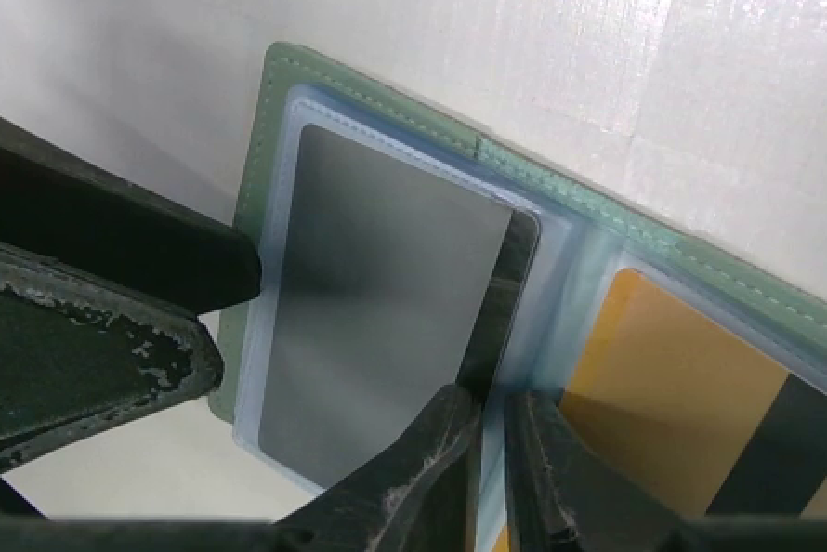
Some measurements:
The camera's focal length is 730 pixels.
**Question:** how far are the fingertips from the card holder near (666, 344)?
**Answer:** 1.5 in

